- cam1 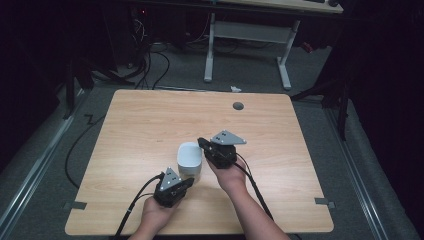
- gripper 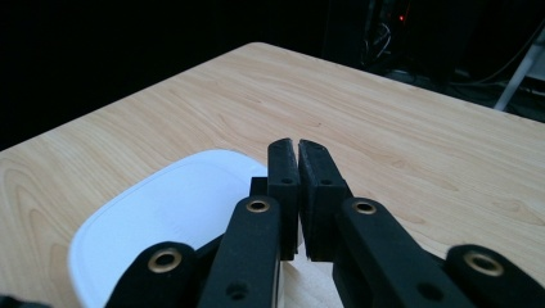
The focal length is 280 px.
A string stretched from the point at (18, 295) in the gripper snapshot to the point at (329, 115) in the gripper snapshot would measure 0.357 m.
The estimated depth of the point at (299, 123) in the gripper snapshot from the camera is 0.368 m.
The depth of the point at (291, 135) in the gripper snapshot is 0.350 m.
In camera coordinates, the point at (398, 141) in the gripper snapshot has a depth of 0.335 m.
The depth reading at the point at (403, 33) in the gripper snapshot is 1.719 m.
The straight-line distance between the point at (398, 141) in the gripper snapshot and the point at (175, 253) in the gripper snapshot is 0.326 m.
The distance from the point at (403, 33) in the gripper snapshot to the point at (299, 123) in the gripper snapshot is 1.715 m.
